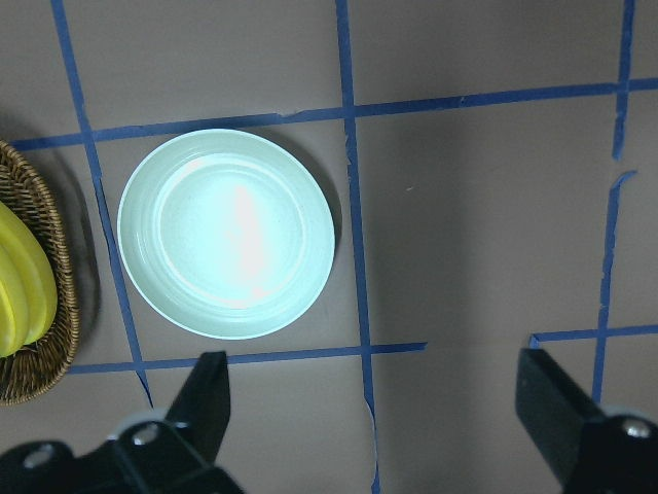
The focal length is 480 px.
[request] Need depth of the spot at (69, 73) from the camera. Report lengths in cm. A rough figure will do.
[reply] roughly 42 centimeters
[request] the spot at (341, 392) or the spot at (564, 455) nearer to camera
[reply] the spot at (564, 455)
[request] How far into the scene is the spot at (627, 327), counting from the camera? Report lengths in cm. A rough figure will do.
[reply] roughly 48 centimeters
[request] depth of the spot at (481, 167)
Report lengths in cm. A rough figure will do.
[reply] roughly 44 centimeters
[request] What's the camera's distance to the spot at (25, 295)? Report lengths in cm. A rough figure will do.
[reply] roughly 42 centimeters
